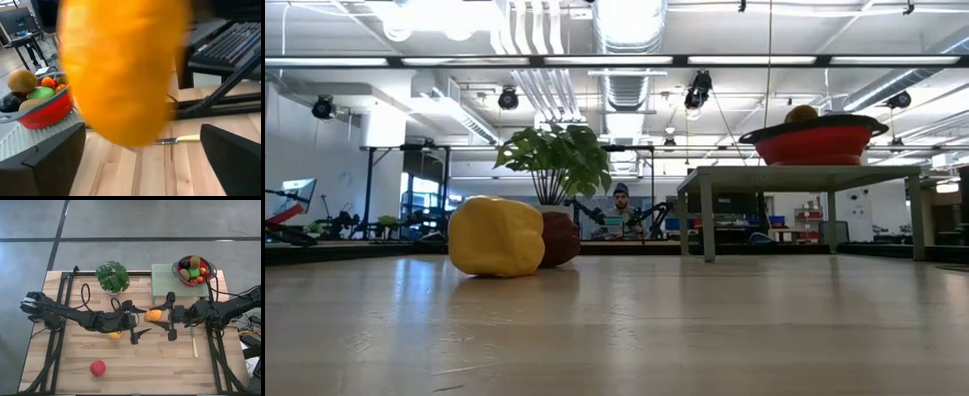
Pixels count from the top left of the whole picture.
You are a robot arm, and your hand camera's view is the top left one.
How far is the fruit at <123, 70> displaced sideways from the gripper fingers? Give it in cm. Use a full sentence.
The left-right offset of the fruit at <123, 70> with respect to the end effector is 1.1 centimeters left.

